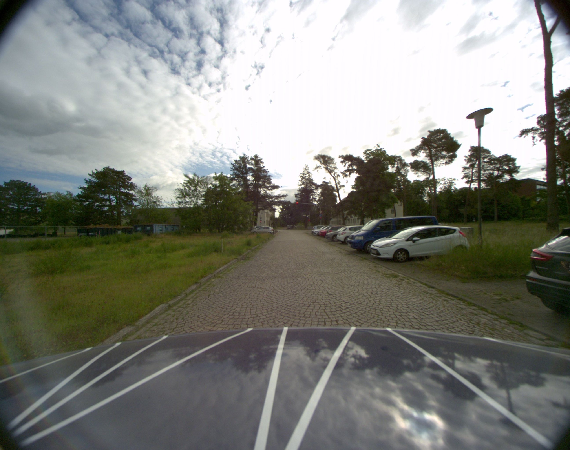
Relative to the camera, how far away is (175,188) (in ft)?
105

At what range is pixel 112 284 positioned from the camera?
604 cm

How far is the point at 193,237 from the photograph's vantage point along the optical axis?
2576 centimetres

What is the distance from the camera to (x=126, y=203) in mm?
55821

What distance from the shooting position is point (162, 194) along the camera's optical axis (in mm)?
58954

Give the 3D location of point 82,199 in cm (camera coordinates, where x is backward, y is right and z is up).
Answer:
(-5027, -5122, 696)

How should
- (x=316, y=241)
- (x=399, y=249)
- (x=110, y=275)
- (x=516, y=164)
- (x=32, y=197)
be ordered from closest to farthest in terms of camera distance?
(x=110, y=275)
(x=399, y=249)
(x=316, y=241)
(x=516, y=164)
(x=32, y=197)

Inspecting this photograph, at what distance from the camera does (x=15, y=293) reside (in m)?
4.68

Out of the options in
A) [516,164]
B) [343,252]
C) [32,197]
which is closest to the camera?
[343,252]

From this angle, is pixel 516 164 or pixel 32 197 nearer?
pixel 516 164

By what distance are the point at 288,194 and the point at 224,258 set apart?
4718 centimetres

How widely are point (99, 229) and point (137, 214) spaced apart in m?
34.1

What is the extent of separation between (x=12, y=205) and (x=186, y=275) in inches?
3501

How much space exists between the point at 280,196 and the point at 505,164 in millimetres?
56854

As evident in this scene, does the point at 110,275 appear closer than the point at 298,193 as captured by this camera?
Yes

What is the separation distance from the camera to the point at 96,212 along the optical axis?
158 feet

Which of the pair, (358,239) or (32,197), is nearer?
(358,239)

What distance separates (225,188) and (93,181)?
4332cm

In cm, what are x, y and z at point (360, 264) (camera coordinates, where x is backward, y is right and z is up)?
(-835, 309, -157)

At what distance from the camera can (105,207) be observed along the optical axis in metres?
51.5

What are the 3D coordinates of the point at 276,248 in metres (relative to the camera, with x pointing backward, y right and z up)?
(-15.01, -0.71, -1.56)

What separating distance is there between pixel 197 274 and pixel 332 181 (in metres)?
50.4

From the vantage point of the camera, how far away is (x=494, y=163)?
158 feet
